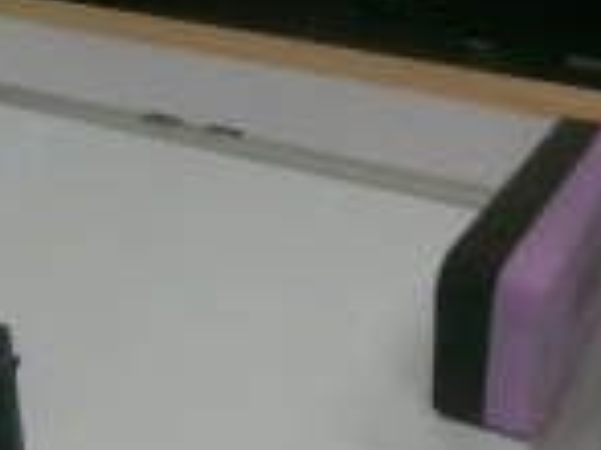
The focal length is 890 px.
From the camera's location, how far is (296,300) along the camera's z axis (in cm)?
29.1

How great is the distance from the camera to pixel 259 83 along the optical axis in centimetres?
48.8

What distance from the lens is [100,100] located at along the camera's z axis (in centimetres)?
47.4

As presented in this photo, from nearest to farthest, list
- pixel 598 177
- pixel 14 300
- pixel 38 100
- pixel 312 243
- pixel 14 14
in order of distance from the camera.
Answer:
pixel 598 177, pixel 14 300, pixel 312 243, pixel 38 100, pixel 14 14

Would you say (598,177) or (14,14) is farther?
(14,14)

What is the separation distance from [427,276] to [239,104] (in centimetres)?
19.6

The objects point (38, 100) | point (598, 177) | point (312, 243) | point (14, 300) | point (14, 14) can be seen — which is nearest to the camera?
point (598, 177)

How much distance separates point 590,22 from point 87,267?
5.998 feet

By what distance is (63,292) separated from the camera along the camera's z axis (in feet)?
0.99

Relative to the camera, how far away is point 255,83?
19.20 inches

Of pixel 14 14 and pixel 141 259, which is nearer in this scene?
pixel 141 259

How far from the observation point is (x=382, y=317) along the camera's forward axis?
0.28m

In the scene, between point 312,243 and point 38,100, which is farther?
point 38,100

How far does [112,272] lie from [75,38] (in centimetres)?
29.6

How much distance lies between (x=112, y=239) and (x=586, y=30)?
1.82 metres

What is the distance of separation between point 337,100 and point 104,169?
13.8 centimetres

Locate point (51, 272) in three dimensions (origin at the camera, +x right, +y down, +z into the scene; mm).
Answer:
(-85, 17, 313)

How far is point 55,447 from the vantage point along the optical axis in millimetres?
237

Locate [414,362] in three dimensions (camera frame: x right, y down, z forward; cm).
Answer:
(3.4, 4.1, 26.0)

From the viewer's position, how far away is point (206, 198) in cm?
35.3

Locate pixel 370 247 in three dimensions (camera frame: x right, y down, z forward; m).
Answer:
(0.025, 0.009, 0.318)

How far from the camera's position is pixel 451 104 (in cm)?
45.9

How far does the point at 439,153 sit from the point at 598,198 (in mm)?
166
